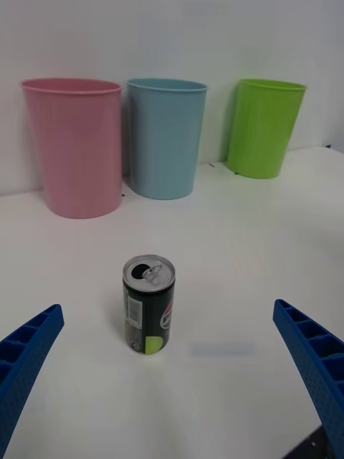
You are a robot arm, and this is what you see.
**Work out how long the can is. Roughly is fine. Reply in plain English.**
Along its longest axis, the can measures 0.11 m.

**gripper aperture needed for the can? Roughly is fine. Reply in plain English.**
To grasp the can, the gripper must open about 0.05 m.

